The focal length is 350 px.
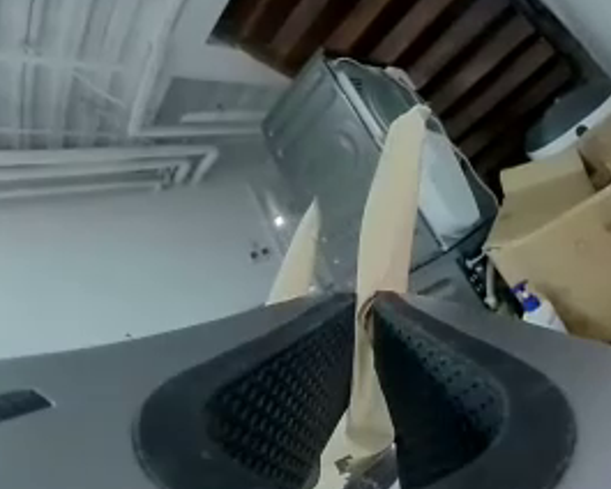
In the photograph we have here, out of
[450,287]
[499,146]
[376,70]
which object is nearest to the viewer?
[450,287]

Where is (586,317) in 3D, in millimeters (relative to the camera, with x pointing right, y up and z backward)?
(502, -174, -547)

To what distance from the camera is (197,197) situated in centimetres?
285.9

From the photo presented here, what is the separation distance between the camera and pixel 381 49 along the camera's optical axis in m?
1.835

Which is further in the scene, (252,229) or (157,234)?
(252,229)

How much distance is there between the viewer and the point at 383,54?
1.842m

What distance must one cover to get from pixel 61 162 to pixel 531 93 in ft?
10.280

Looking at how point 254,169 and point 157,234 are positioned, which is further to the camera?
point 254,169

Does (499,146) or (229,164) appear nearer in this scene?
(499,146)

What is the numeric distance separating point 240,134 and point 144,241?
1031mm

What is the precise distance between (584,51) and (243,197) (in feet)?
9.542

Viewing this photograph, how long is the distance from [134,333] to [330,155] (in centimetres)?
182.1

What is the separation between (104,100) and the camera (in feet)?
6.805

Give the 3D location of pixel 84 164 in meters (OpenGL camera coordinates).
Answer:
(-1.398, 0.405, -2.053)

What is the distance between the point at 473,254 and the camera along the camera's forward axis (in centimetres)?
103.1

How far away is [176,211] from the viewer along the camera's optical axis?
8.944 feet

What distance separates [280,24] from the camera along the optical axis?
176.1 cm

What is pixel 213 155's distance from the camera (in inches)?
101.92

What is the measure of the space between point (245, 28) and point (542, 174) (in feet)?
5.566

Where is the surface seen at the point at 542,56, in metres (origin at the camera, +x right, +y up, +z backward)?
(1.513, 1.113, -1.651)

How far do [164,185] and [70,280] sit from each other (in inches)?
38.30

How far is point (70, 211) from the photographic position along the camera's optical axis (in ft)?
7.568

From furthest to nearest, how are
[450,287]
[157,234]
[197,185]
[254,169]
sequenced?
[254,169], [197,185], [157,234], [450,287]
